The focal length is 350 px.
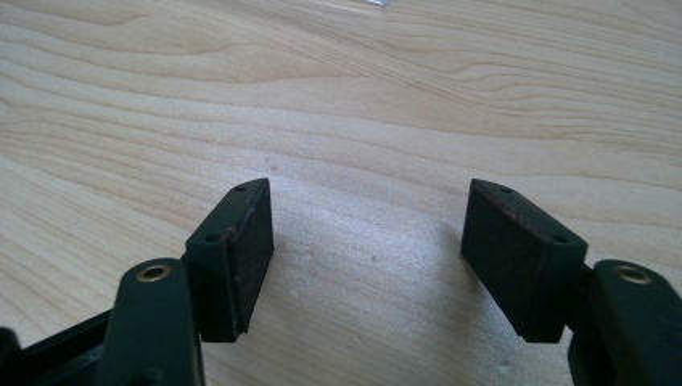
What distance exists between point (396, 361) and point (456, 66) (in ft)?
0.397

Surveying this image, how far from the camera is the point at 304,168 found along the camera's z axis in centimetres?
12.8

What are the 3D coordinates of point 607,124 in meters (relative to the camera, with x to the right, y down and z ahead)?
(0.107, -0.027, 0.139)

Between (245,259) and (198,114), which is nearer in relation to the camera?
(245,259)

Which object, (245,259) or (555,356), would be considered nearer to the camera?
(245,259)

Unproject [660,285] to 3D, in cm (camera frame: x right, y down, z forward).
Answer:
(5.5, 1.6, 5.9)

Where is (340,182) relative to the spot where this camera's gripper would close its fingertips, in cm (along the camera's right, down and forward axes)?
(-0.9, -1.0, 1.3)

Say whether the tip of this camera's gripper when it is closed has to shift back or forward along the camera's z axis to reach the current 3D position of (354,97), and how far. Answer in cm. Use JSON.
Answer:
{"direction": "forward", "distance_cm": 3.1}

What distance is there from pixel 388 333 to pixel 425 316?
1.2cm

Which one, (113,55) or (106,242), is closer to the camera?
(106,242)

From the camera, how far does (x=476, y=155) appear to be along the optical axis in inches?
5.16

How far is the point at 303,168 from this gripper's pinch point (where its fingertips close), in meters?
0.031

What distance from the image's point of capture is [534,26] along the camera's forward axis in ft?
0.541

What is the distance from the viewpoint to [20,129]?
0.446 feet

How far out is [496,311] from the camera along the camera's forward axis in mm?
105

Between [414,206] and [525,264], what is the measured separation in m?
0.052

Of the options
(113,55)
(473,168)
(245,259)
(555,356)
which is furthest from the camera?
(113,55)

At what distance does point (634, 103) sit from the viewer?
0.473 ft

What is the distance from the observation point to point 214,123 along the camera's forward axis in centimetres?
13.7

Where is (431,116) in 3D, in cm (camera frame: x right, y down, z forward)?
(3.6, -3.0, 13.9)

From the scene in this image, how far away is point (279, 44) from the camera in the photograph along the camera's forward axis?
157mm

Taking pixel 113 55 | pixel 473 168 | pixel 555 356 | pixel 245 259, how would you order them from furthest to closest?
1. pixel 113 55
2. pixel 473 168
3. pixel 555 356
4. pixel 245 259

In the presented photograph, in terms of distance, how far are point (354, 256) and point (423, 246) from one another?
0.023 m

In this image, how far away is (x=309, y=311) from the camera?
0.342ft

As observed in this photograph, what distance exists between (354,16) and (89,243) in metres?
0.145

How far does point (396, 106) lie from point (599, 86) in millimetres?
89

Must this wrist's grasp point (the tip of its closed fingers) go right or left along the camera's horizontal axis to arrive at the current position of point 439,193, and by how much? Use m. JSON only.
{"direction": "right", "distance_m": 0.026}
